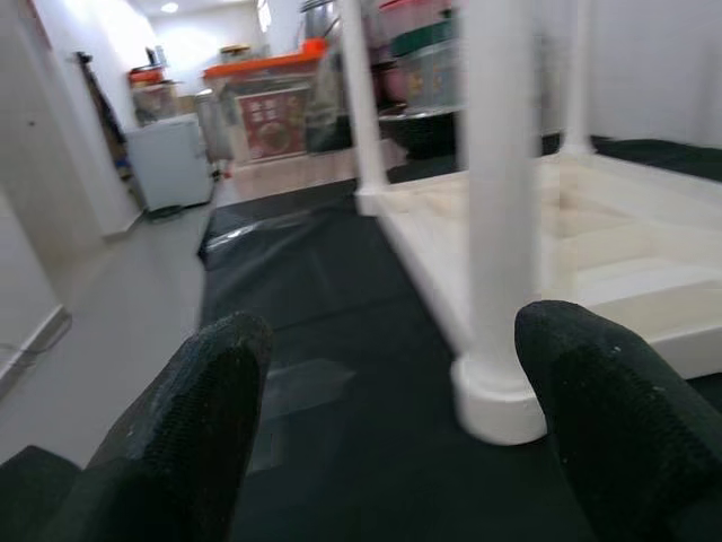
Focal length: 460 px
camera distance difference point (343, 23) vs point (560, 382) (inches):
20.2
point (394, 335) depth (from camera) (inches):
14.3
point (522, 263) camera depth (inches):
9.2
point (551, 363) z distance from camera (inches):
3.4
